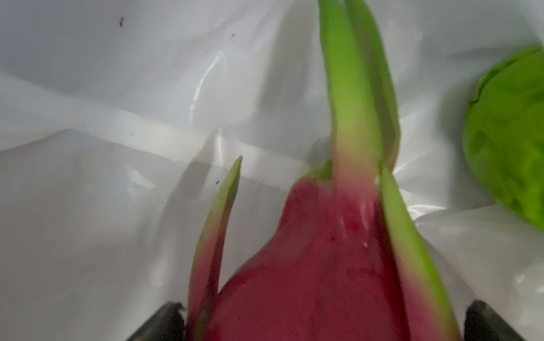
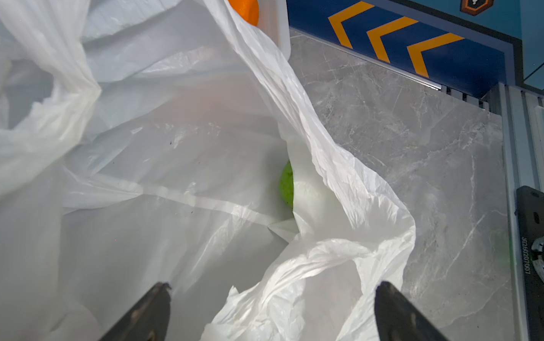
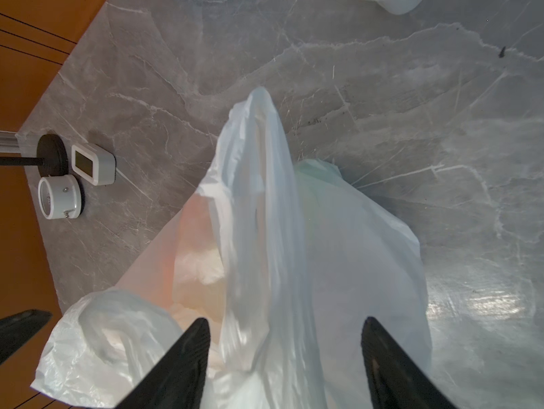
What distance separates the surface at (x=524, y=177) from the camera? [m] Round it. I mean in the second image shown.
0.38 m.
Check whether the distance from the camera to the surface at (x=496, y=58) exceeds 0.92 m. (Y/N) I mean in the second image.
N.
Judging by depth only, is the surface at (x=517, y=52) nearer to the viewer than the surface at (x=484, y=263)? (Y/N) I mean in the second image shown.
N.
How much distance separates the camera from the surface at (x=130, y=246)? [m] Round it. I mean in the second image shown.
0.28 m.
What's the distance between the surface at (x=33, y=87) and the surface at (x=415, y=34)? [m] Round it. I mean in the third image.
0.78 m.
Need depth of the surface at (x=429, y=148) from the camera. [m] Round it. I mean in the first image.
0.14 m.
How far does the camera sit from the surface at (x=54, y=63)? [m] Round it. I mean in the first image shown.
0.15 m.
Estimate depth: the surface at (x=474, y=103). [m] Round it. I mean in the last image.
0.17 m.
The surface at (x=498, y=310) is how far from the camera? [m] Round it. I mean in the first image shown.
0.13 m.
